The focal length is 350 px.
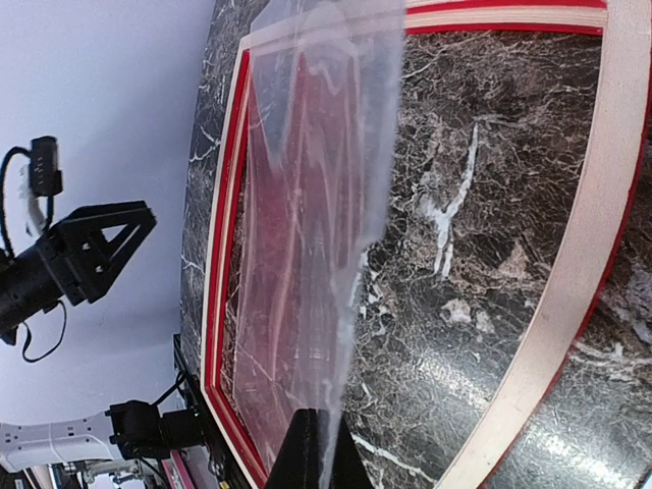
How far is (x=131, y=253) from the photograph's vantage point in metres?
0.263

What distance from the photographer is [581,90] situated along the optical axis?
0.310 ft

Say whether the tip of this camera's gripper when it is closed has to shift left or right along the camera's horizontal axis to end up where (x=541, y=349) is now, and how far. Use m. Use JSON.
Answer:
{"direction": "right", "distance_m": 0.087}

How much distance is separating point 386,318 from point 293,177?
0.130 meters

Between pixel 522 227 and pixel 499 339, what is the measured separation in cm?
4.7

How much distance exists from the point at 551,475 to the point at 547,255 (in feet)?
0.305

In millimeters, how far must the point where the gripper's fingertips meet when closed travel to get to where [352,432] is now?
134

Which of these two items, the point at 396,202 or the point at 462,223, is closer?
the point at 462,223

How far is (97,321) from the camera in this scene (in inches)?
21.36

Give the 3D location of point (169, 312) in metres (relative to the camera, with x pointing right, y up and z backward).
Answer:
(-0.280, -0.127, -0.618)

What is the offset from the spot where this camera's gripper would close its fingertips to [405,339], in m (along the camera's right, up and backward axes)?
(0.046, 0.003, -0.079)

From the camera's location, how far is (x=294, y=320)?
25.8 centimetres

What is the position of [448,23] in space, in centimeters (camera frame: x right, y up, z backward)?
(6.5, 10.9, -13.9)

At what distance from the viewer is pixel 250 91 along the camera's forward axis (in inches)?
12.71

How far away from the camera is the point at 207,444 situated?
1.512 ft

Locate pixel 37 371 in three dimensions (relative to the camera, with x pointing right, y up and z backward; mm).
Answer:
(-536, -241, -490)

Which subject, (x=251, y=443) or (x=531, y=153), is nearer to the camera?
(x=531, y=153)

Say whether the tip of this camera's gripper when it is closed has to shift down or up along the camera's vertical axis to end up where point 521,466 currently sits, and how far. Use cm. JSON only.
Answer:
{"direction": "down", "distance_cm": 4.4}

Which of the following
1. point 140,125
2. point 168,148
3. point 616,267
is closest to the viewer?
point 616,267

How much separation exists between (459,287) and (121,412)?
50.8 centimetres

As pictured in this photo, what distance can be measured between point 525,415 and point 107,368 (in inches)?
27.63

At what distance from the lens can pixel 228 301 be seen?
375 millimetres

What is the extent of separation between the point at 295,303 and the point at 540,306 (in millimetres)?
177

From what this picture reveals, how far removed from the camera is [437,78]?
149 mm

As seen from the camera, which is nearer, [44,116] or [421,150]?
[421,150]

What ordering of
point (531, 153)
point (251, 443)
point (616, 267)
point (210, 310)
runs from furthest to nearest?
point (210, 310), point (251, 443), point (531, 153), point (616, 267)

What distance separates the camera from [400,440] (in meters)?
0.172
